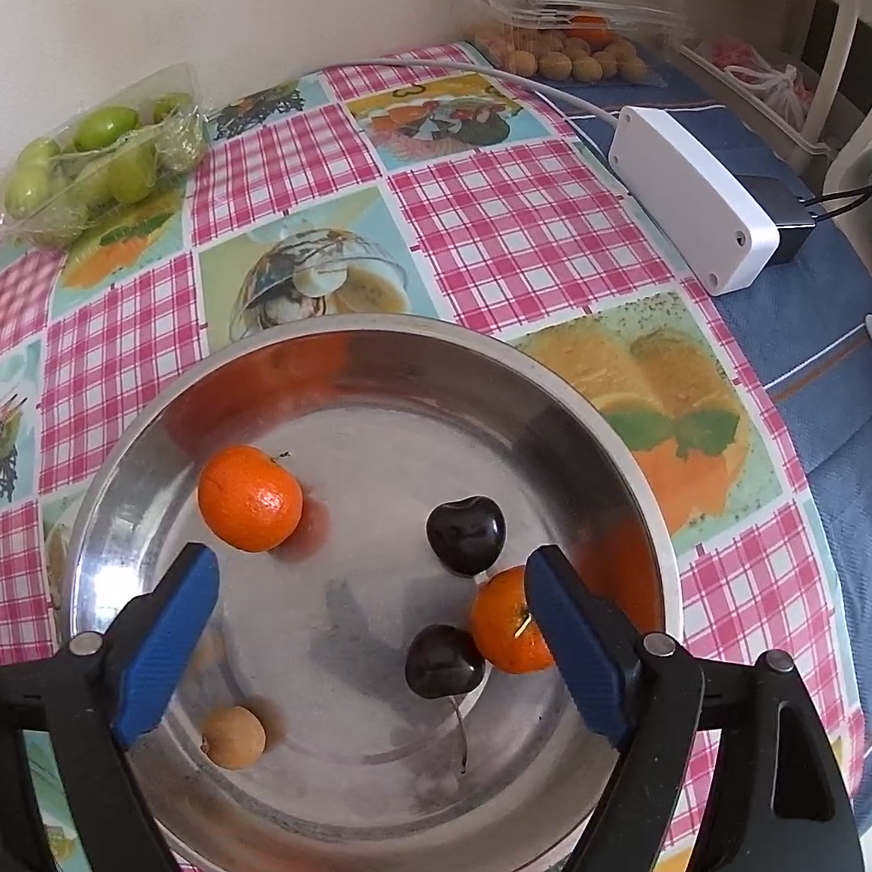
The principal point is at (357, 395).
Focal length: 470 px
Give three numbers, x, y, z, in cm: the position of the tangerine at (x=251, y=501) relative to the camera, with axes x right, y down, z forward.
(-4.1, 2.8, 16.0)
